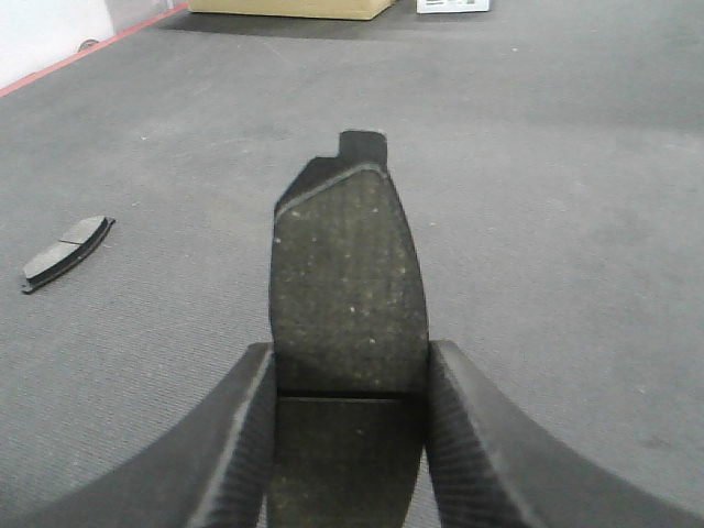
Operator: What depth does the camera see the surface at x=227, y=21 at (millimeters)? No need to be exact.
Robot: 1173 mm.
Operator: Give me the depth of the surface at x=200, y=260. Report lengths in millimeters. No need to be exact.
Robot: 517 mm.
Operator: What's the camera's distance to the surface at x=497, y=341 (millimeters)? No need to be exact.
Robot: 408 mm.
